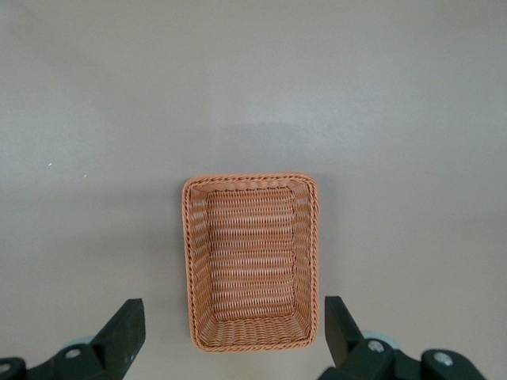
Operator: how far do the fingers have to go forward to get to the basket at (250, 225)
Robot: 443 mm
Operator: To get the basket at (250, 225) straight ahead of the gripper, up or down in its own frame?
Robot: down
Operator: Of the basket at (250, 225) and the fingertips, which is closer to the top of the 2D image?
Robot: the basket at (250, 225)
